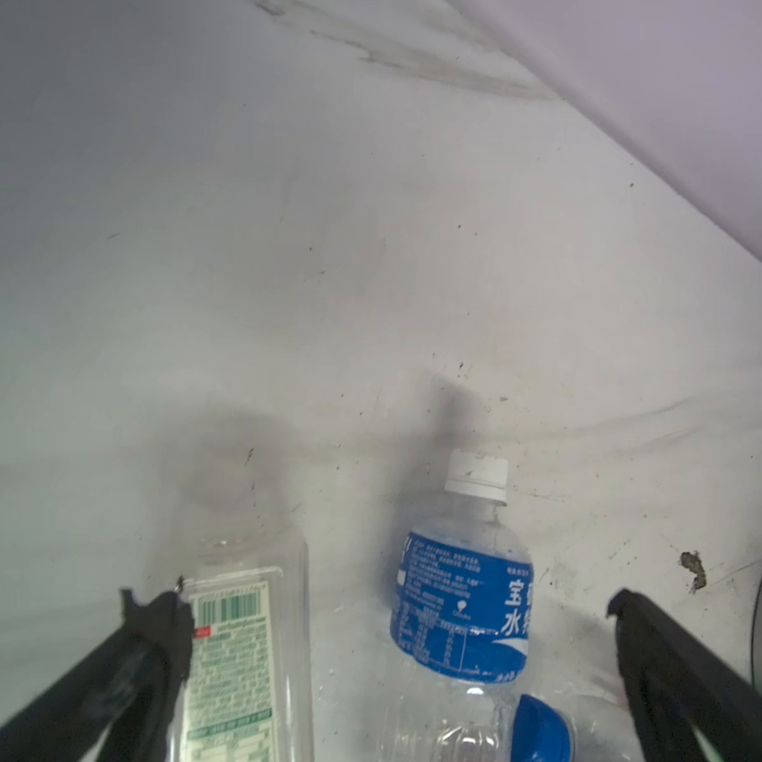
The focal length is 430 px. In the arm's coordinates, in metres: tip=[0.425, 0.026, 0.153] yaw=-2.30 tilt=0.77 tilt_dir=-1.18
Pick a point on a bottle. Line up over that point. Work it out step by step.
Bottle: at (461, 614)
Going straight down, the gripper lands at: (306, 537)
Error right in the picture ≈ 0.056 m
Error up in the picture ≈ -0.025 m
Picture right, in the arm's axes = (cos(yaw), sin(yaw)) = (cos(-2.30), sin(-2.30)) = (-0.666, -0.746)
Picture up, in the arm's axes = (-sin(yaw), cos(yaw)) = (0.746, -0.666)
Move = error right × picture right + error up × picture up = 0.056 × (-0.666, -0.746) + (-0.025) × (0.746, -0.666) = (-0.056, -0.025) m
Target = tip + move = (0.425, 0.026) + (-0.056, -0.025) = (0.369, 0.001) m
Length of the move = √((-0.056)² + (-0.025)²) = 0.061 m
Already lined up (within 0.02 m)? 0.061 ≥ 0.02, so no
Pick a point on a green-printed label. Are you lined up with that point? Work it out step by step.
Green-printed label: at (228, 691)
Going straight down, the gripper lands at: (306, 537)
Error right in the picture ≈ -0.033 m
Error up in the picture ≈ -0.038 m
Picture right, in the arm's axes = (cos(yaw), sin(yaw)) = (cos(-2.30), sin(-2.30)) = (-0.666, -0.746)
Picture up, in the arm's axes = (-sin(yaw), cos(yaw)) = (0.746, -0.666)
Move = error right × picture right + error up × picture up = -0.033 × (-0.666, -0.746) + (-0.038) × (0.746, -0.666) = (-0.006, 0.050) m
Target = tip + move = (0.425, 0.026) + (-0.006, 0.050) = (0.419, 0.076) m
Length of the move = √((-0.006)² + 0.050²) = 0.050 m
Lined up (within 0.02 m)? 0.050 ≥ 0.02, so no
